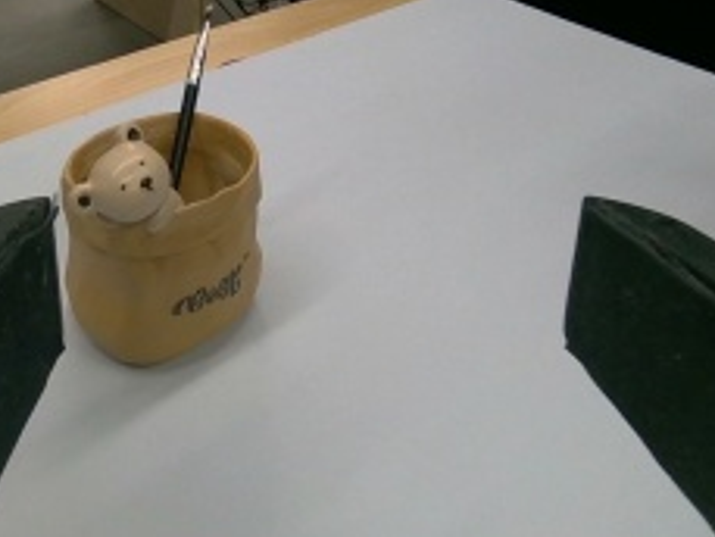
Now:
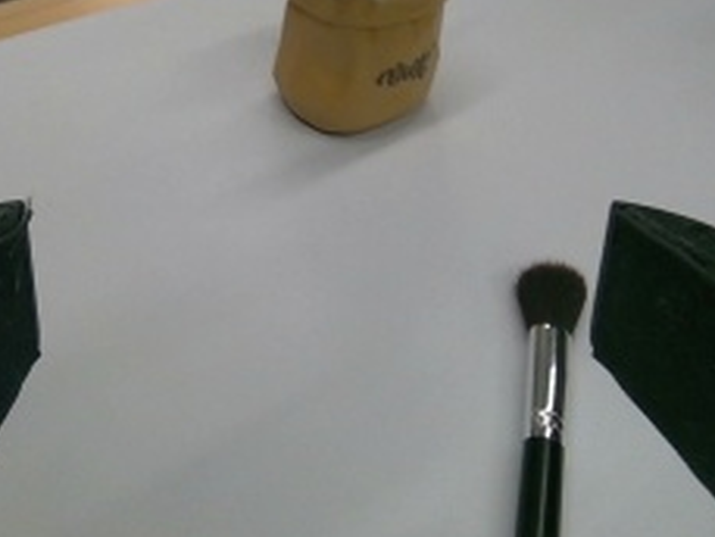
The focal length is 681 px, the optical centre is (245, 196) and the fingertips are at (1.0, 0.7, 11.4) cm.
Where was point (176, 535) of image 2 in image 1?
out of view
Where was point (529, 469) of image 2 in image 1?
out of view
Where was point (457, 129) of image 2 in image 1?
[283, 346]
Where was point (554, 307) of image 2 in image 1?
out of view
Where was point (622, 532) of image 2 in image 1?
out of view
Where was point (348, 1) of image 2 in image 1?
[120, 233]
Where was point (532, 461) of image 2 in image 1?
out of view
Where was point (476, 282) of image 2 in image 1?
out of view
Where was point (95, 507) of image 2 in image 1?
out of view
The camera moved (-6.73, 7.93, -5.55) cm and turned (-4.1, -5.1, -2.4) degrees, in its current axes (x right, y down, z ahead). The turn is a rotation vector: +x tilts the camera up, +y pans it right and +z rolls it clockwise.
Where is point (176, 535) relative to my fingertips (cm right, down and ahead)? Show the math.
Same point in image 1: out of view, so can't triangulate
Depth by eye ≈ 19.9 cm
Right of the camera = (x - centre x) · depth / focal length = (176 - 245) · 19.9 / 681 = -2.0 cm
Down from the camera = (y - centre y) · depth / focal length = (535 - 196) · 19.9 / 681 = 9.9 cm
From the fingertips = (right, down, depth) - fingertips = (-2.0, 9.9, 19.9) - (1.0, 0.7, 11.4) = (-3.0, 9.2, 8.5) cm
Is that point where the fingertips would close? no
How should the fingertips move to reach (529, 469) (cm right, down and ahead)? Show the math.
Same point in image 1: out of view, so can't triangulate
Depth by eye ≈ 20.4 cm
Right of the camera ≈ 8.6 cm
Down from the camera ≈ 8.3 cm
From the fingertips = (right, down, depth) - fingertips = (8.6, 8.3, 20.4) - (1.0, 0.7, 11.4) = (7.6, 7.6, 9.0) cm
Is that point where the fingertips would close? no
